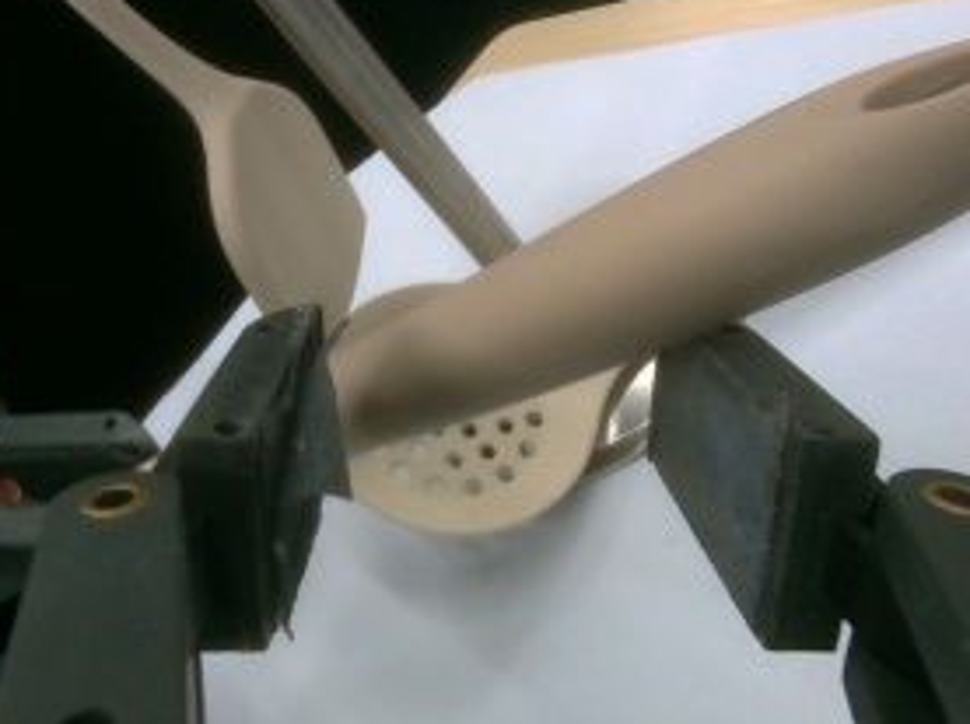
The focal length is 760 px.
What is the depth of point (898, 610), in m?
0.065
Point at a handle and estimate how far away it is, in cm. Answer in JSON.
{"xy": [873, 159], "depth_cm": 8.1}
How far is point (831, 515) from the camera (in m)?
0.073
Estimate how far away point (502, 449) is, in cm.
25.9
